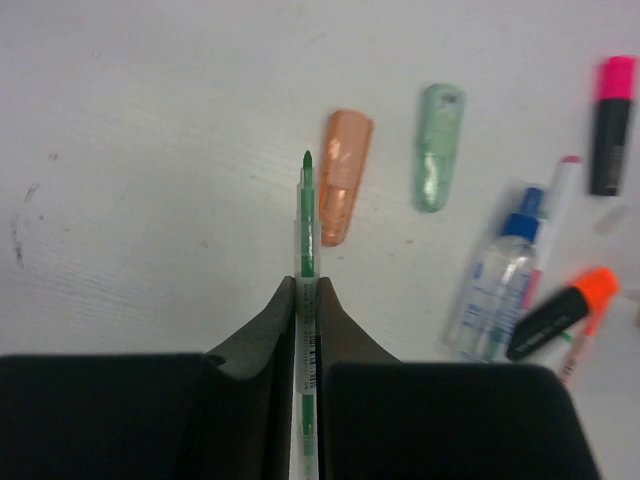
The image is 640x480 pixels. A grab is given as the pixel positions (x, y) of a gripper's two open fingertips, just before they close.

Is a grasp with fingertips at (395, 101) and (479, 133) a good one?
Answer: Yes

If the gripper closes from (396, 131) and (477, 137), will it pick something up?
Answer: Yes

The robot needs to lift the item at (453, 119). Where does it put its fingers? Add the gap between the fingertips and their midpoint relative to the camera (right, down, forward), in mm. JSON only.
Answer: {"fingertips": [[403, 147], [468, 147]], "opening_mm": 51, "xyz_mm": [77, -66, 271]}

